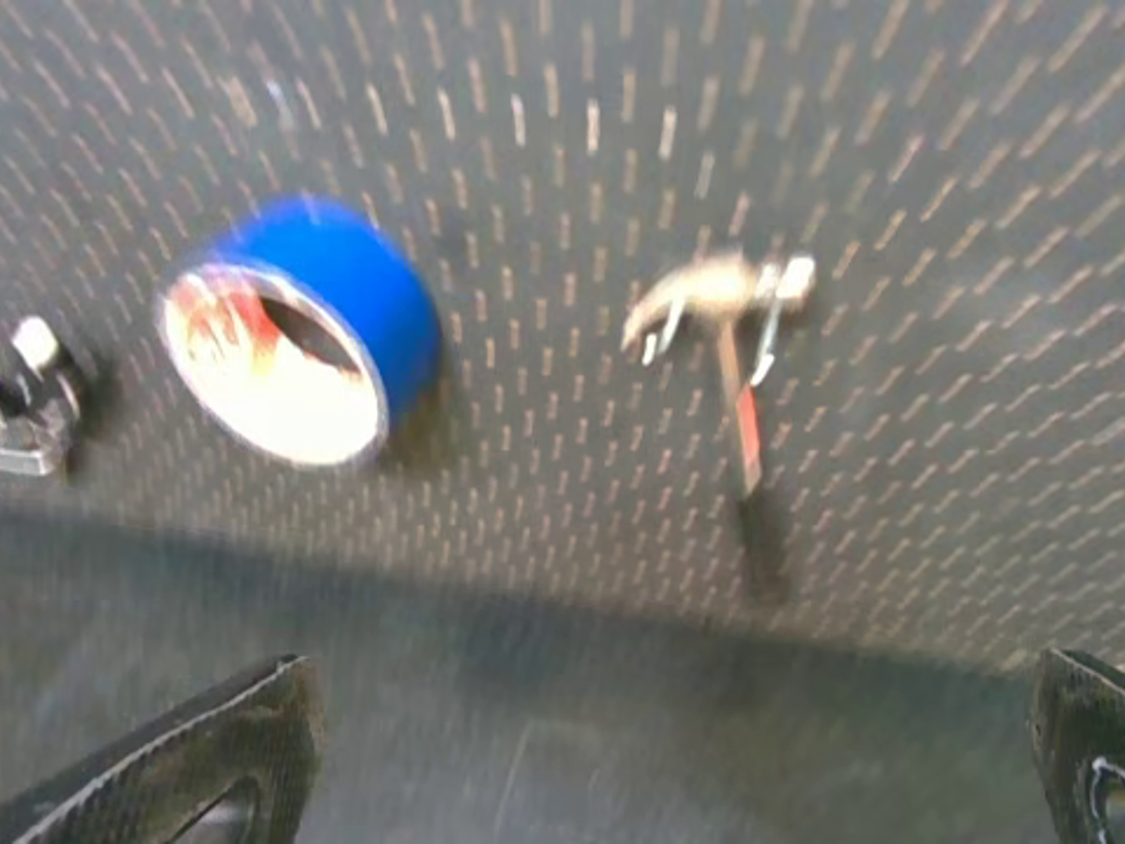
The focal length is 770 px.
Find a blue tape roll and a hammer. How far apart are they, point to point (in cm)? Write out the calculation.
Blue tape roll: at (308, 259), depth ≈ 27.0 cm
Hammer: at (718, 289), depth ≈ 27.2 cm
Offset across the image ≈ 14.5 cm
Depth offset = 27.2 − 27.0 = 0.2 cm
Total distance = √(offset across the image² + depth offset²) = √(14.5² + 0.2²) = 14.5 cm
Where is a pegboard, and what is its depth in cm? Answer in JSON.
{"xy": [1093, 402], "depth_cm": 28.3}
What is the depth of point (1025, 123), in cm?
22.2
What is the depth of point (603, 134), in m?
0.249
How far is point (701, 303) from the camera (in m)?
0.276
